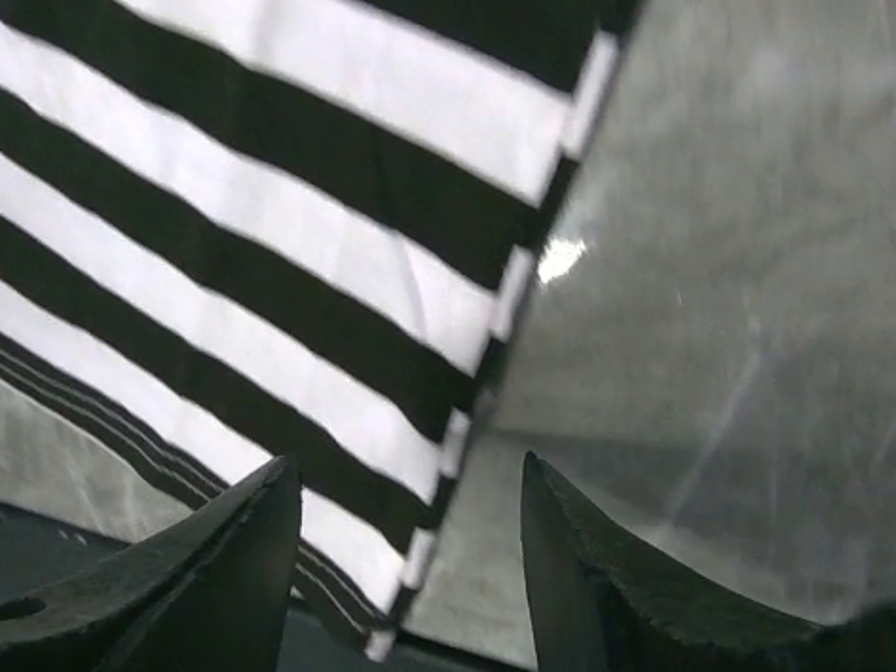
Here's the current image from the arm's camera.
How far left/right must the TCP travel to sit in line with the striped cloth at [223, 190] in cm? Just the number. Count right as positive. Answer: -4.5
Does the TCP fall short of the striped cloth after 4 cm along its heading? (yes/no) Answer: Yes
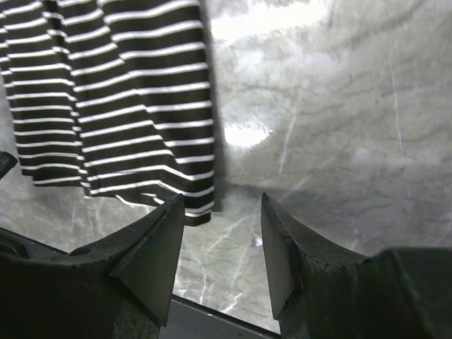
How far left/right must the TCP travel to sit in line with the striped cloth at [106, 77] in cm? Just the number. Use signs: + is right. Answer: -7.3
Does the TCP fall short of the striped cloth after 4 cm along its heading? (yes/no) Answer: Yes
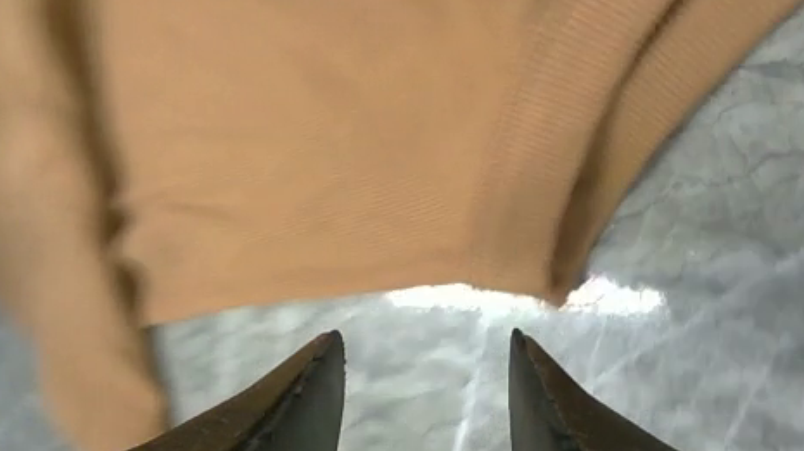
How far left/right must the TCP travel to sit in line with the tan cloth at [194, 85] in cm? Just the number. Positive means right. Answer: -8.5
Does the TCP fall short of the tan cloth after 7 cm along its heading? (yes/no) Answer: Yes
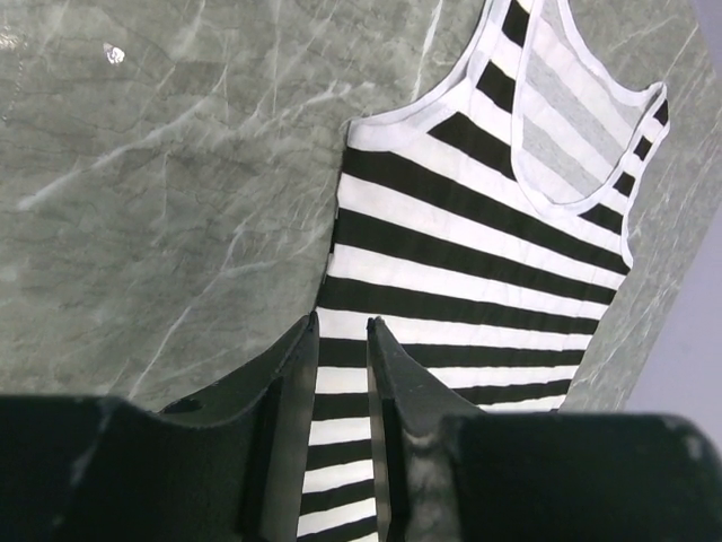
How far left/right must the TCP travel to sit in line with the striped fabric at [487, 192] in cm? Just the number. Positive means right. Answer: 9.6
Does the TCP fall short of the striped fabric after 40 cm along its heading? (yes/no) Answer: No
